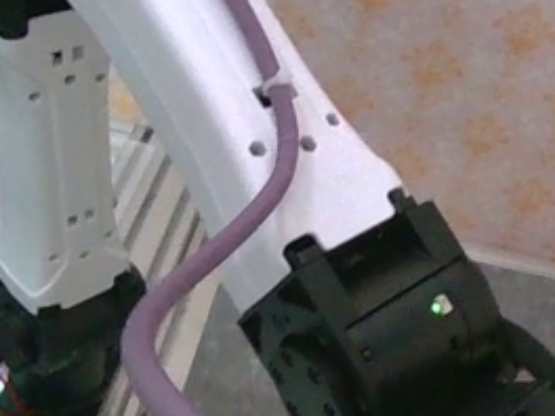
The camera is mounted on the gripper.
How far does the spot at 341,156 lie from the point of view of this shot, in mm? Roughly 296 mm.
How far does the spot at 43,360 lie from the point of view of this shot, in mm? Roughly 541 mm.
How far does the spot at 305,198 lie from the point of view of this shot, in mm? Roughly 283 mm.
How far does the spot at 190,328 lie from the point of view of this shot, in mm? Roughly 708 mm.
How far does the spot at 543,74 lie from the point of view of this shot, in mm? Roughly 743 mm.
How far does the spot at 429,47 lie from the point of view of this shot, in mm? Roughly 751 mm.
